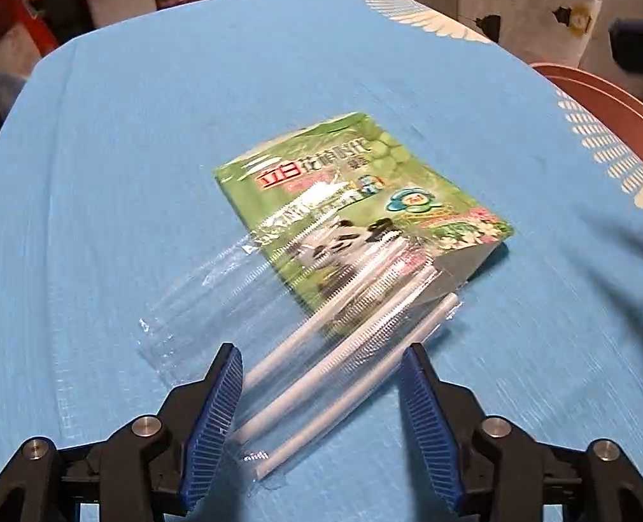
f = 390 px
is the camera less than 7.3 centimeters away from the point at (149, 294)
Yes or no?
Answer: no
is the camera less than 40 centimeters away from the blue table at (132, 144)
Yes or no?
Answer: yes
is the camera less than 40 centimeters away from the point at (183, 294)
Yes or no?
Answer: yes
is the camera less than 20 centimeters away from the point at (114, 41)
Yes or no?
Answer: no
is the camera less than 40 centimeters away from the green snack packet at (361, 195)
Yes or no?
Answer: yes
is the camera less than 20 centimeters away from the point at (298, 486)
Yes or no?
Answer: yes
